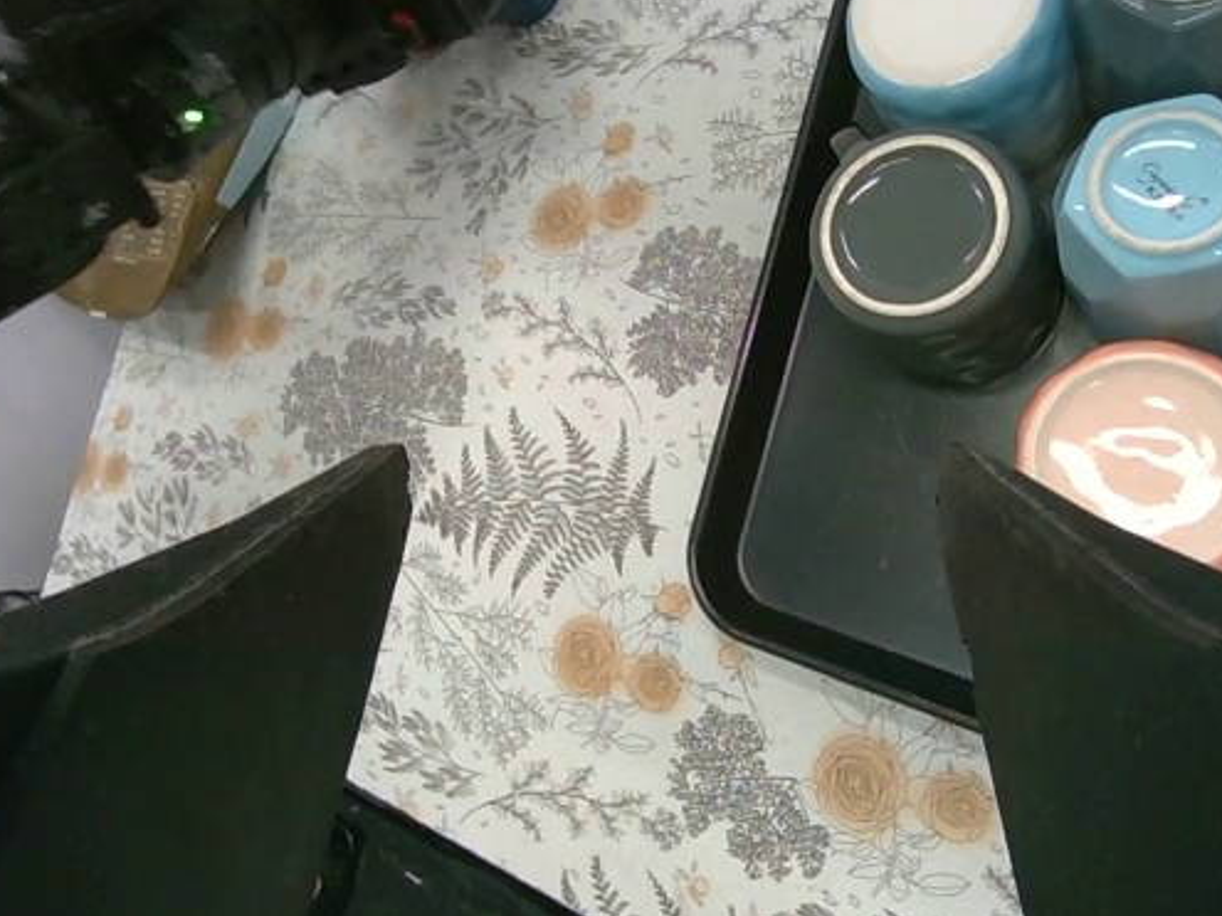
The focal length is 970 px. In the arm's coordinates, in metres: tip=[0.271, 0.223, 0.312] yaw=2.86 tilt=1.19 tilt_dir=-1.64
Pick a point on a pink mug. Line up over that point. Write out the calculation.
Pink mug: pixel (1149, 433)
Going straight down, the gripper lands at: (1021, 558)
Offset right in the picture ≈ 0.057 m
Offset up in the picture ≈ 0.033 m
Picture right, in the arm's axes = (cos(yaw), sin(yaw)) = (cos(2.86), sin(2.86)) = (-0.961, 0.278)
Picture up, in the arm's axes = (-sin(yaw), cos(yaw)) = (-0.278, -0.961)
Move = offset right × picture right + offset up × picture up = 0.057 × (-0.961, 0.278) + 0.033 × (-0.278, -0.961) = (-0.064, -0.016) m
Target = tip + move = (0.271, 0.223) + (-0.064, -0.016) = (0.207, 0.207) m
Length of the move = √((-0.064)² + (-0.016)²) = 0.066 m
Lined up before moving (within 0.02 m)? 0.066 ≥ 0.02, so no
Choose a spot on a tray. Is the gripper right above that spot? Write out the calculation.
Tray: pixel (813, 539)
Going straight down, the gripper lands at: (1021, 558)
Offset right in the picture ≈ -0.090 m
Offset up in the picture ≈ 0.010 m
Picture right, in the arm's axes = (cos(yaw), sin(yaw)) = (cos(2.86), sin(2.86)) = (-0.961, 0.278)
Picture up, in the arm's axes = (-sin(yaw), cos(yaw)) = (-0.278, -0.961)
Move = offset right × picture right + offset up × picture up = -0.090 × (-0.961, 0.278) + 0.010 × (-0.278, -0.961) = (0.084, -0.035) m
Target = tip + move = (0.271, 0.223) + (0.084, -0.035) = (0.355, 0.188) m
Length of the move = √(0.084² + (-0.035)²) = 0.091 m
Lined up (within 0.02 m)? 0.091 ≥ 0.02, so no
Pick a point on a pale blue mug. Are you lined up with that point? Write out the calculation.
Pale blue mug: pixel (1181, 211)
Going straight down, the gripper lands at: (1021, 558)
Offset right in the picture ≈ 0.075 m
Offset up in the picture ≈ 0.098 m
Picture right, in the arm's axes = (cos(yaw), sin(yaw)) = (cos(2.86), sin(2.86)) = (-0.961, 0.278)
Picture up, in the arm's axes = (-sin(yaw), cos(yaw)) = (-0.278, -0.961)
Move = offset right × picture right + offset up × picture up = 0.075 × (-0.961, 0.278) + 0.098 × (-0.278, -0.961) = (-0.099, -0.073) m
Target = tip + move = (0.271, 0.223) + (-0.099, -0.073) = (0.172, 0.150) m
Length of the move = √((-0.099)² + (-0.073)²) = 0.123 m
Lined up (within 0.02 m)? 0.123 ≥ 0.02, so no
